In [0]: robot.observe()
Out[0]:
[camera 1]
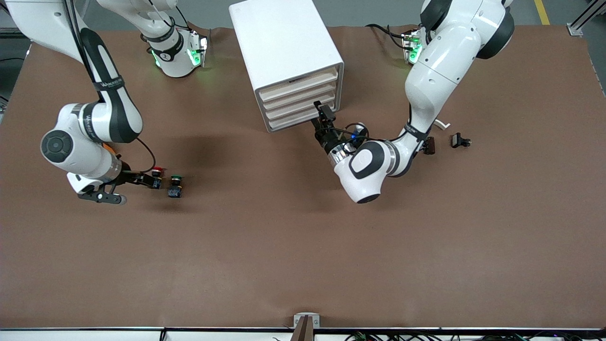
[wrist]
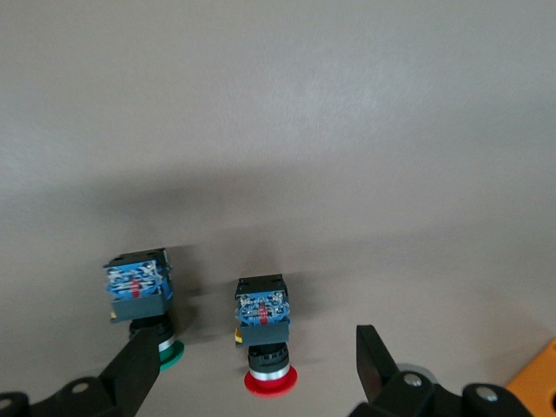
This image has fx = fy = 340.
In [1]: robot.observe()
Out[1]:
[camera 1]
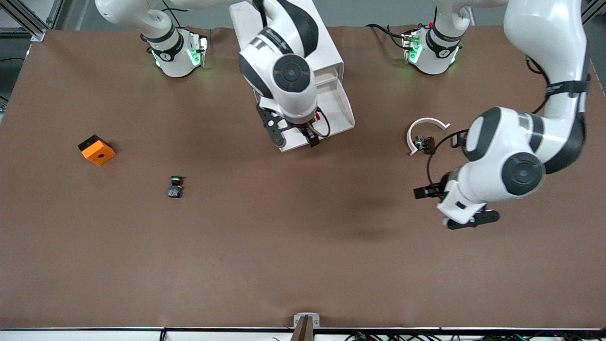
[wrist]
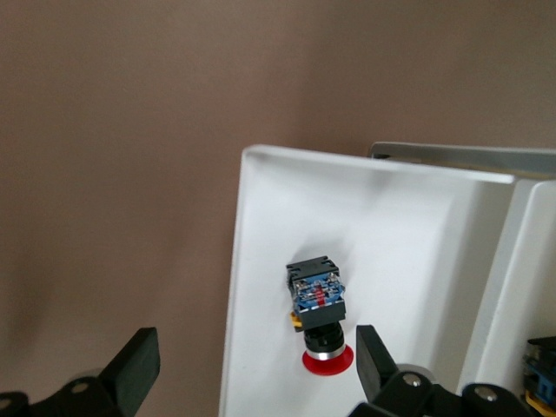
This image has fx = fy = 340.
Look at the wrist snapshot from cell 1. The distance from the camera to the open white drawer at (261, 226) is 0.244 m.
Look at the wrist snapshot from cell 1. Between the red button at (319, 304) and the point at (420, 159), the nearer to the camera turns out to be the red button at (319, 304).
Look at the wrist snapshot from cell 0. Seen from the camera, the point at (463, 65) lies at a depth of 0.224 m.
